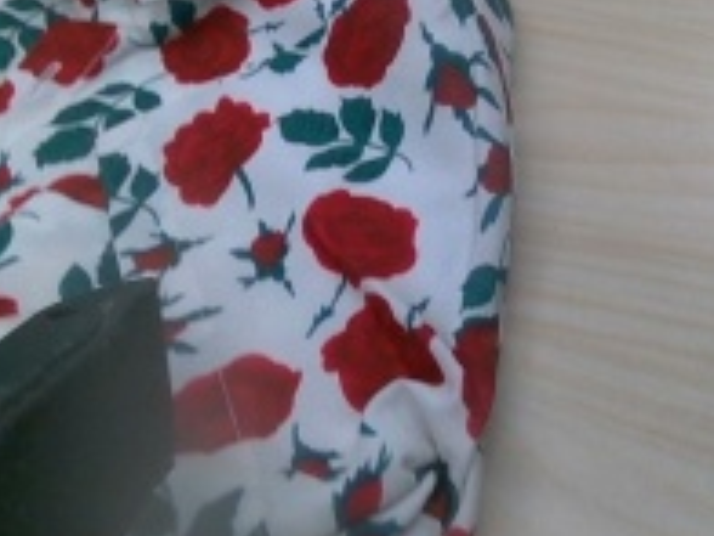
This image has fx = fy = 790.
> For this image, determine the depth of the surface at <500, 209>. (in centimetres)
Approximately 19.0 cm.
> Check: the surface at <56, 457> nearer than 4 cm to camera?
no
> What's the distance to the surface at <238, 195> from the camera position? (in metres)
I'd say 0.222 m.
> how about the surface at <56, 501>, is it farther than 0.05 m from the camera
yes
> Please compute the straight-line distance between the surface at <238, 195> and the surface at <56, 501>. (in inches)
I get 6.0 in.
